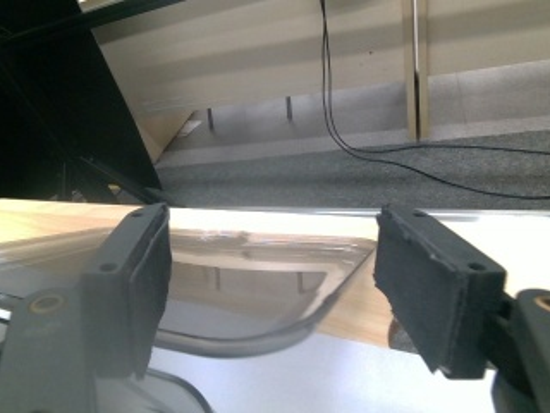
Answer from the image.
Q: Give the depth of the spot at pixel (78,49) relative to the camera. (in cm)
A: 103.2 centimetres
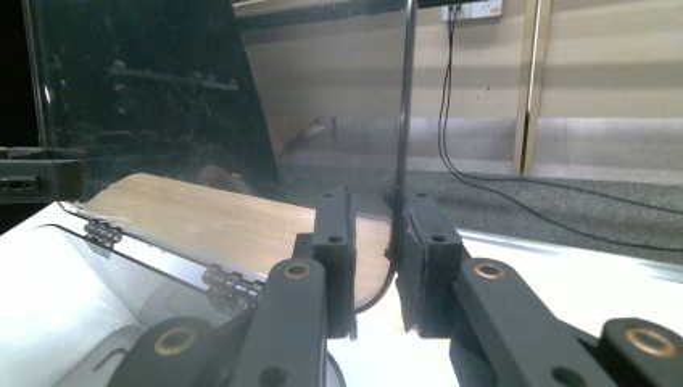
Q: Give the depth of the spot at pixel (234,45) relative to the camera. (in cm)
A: 12.5 centimetres
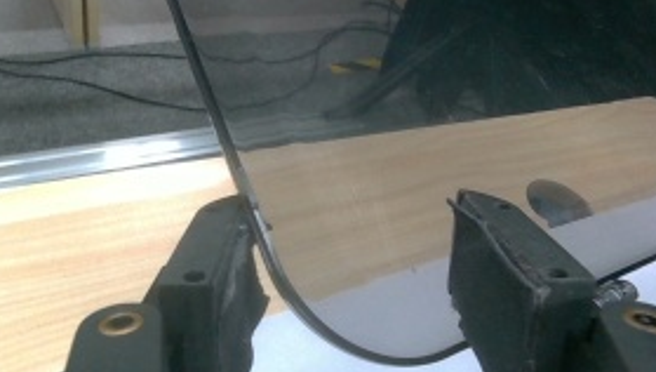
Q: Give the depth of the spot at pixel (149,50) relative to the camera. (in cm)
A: 134.1 centimetres
